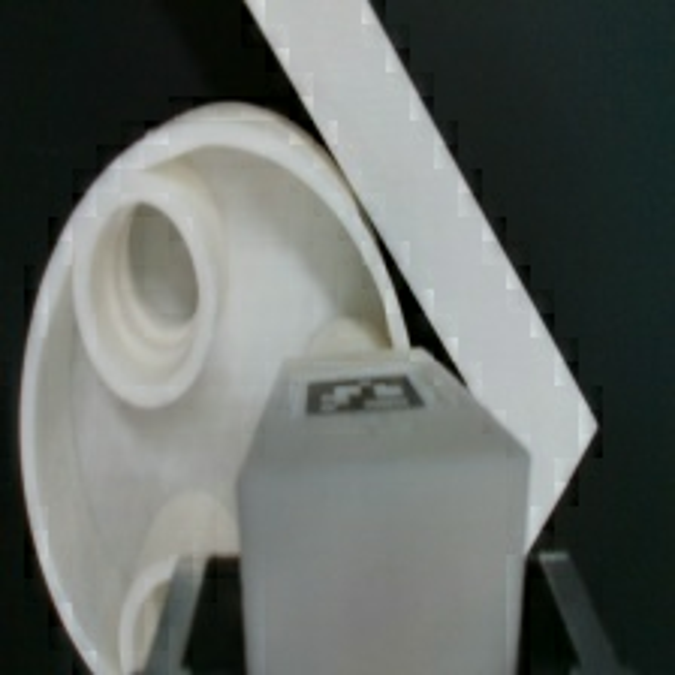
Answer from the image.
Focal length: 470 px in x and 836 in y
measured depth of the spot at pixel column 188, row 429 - 0.15 m.
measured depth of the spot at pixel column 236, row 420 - 0.15 m.
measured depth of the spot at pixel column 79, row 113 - 0.14 m.
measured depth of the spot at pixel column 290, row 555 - 0.06 m.
